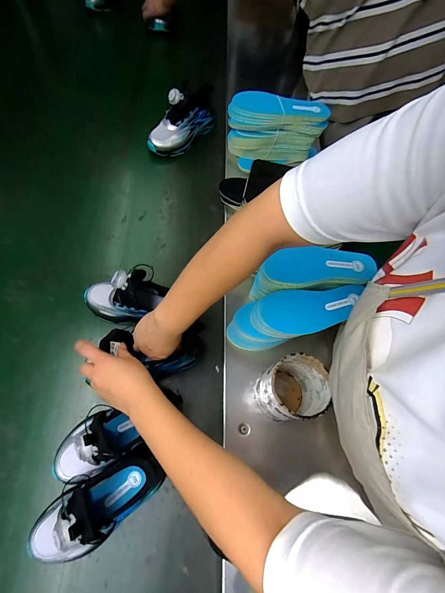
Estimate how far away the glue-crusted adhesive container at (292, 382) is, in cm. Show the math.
Edges: (253, 387), (329, 387)
True size across the view ≈ 11.3 cm
Size in the image = 329 − 253 = 76 px
Focal length ≈ 290 px
Distance = focal length × true size ÷ size in the image = 290 × 11.3 ÷ 76 = 43.1 cm
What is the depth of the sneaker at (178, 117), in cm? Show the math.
Edges: (203, 85), (170, 157)
True size across the view ≈ 18.7 cm
Size in the image = √((203 − 170)² + (157 − 85)²) = 79 px
Distance = focal length × true size ÷ size in the image = 290 × 18.7 ÷ 79 = 68.6 cm
